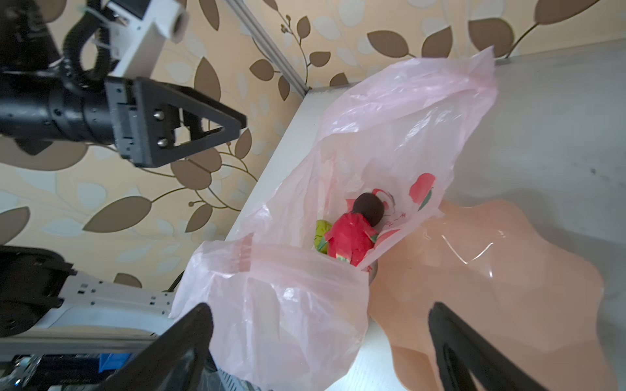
Gripper's trailing side when heading for the red-and-green dragon fruit at 350,240, camera view: right or left?
left

In standard image coordinates, is the x value of the bare peach plate at 491,287 less than half the image width?
no

